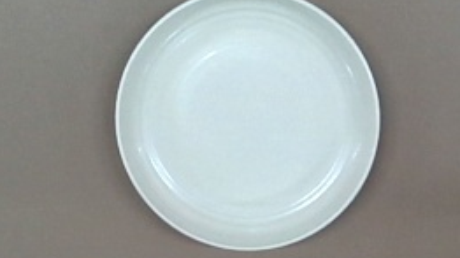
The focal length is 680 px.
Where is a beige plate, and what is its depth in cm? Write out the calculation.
Location: (248, 118)
Edges: (115, 119), (380, 119)
Size in the image = 380 - 115 = 265 px
Physical size ≈ 19.9 cm
Distance from the camera = focal length * physical size / size in the image = 680 * 19.9 / 265 = 51.1 cm
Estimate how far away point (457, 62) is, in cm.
52.5
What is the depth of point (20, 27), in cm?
51.4
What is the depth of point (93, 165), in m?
0.54
